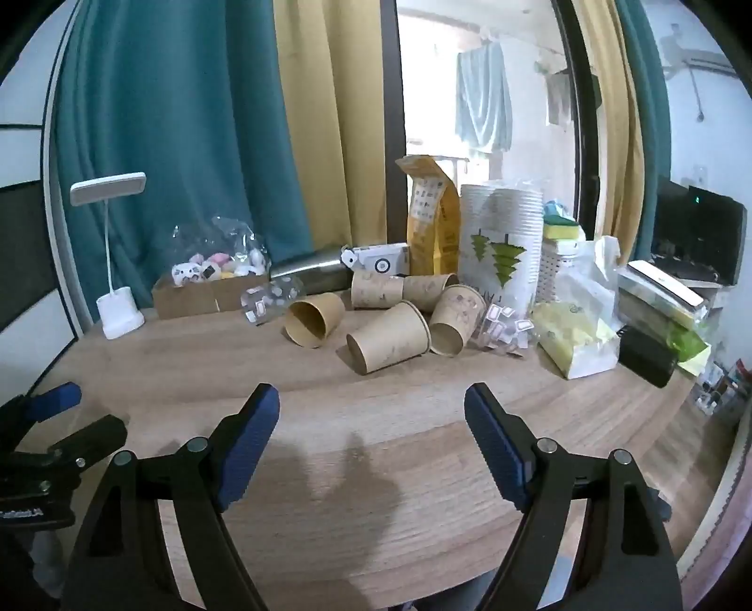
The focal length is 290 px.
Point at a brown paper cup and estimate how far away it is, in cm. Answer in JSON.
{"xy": [398, 336], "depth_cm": 34.7}
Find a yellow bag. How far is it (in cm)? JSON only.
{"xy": [434, 200], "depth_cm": 46.5}
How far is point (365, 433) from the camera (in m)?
0.26
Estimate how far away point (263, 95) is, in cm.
39.5
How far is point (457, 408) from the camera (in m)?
0.28
